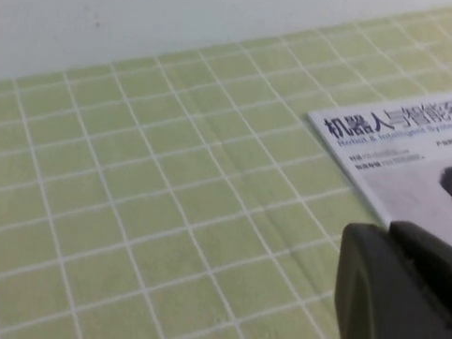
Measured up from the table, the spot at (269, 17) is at 27 mm.
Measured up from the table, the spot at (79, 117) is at 0 mm.
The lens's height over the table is 341 mm.
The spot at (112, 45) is 22 mm above the table.
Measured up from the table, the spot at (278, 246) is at 0 mm.
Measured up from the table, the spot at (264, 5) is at 43 mm.
